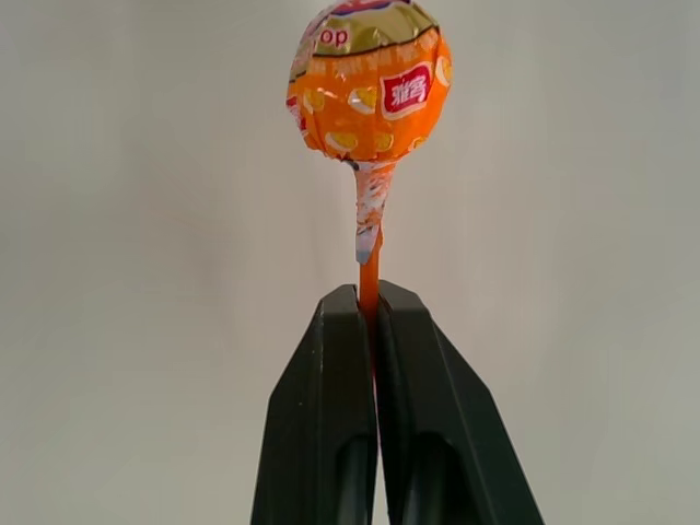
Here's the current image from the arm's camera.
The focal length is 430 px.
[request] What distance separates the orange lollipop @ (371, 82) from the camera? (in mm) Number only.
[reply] 75
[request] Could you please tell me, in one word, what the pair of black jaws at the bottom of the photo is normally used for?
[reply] Gripping
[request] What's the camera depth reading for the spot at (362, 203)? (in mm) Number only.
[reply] 87
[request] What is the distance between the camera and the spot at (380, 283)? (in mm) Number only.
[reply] 89
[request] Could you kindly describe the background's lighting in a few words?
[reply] Soft and fairly dim
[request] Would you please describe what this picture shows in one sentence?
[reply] A black two-jawed gripper holds a wrapped orange lollipop by its stick in front of a plain, pale background.
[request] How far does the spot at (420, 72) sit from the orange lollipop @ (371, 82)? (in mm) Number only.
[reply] 9
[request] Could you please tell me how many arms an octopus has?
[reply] Eight arms
